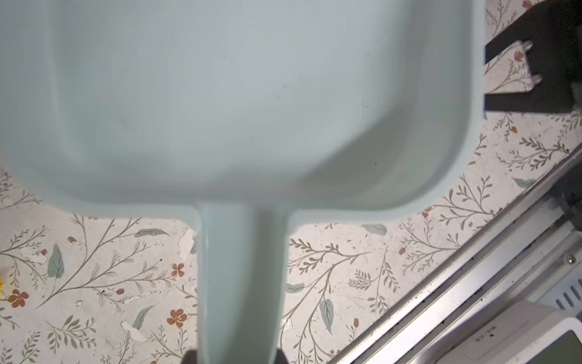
**Please estimate how far point (314, 234) lies from the pale blue dustpan at (228, 54).**
about 274mm

**Camera distance of point (314, 234)?**
about 349mm

**From where this photo was taken, how far away is the pale blue dustpan at (228, 54)?**
about 94mm

**Say the depth of point (50, 68).**
about 79mm

